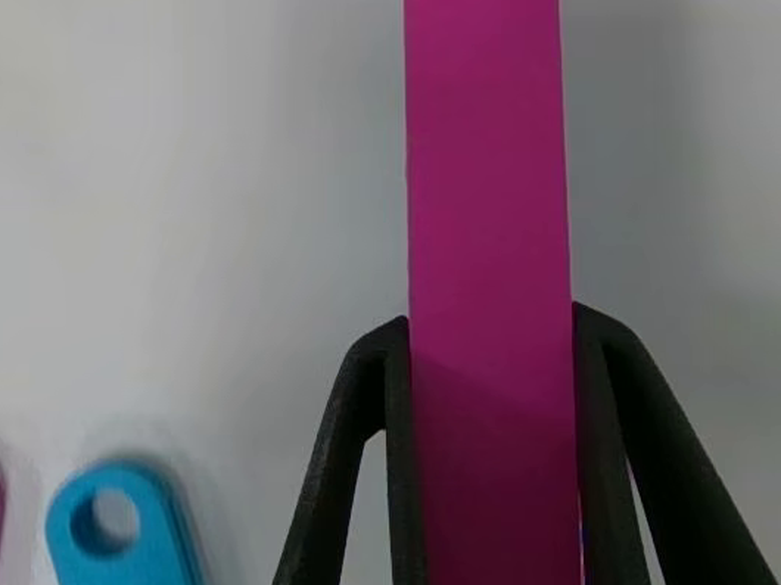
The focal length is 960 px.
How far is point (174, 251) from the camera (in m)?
0.149
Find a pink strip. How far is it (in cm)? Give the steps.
Position in the image: (489, 215)
Opposite edges: (408, 327), (573, 321)
Span in the image = sqrt((573 - 408)^2 + (327 - 321)^2) = 165 px
Real span: about 2.0 cm
Distance from the camera = focal length * real span / span in the image = 960 * 2.0 / 165 = 11.6 cm
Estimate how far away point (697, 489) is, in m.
0.101
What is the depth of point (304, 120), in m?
0.151
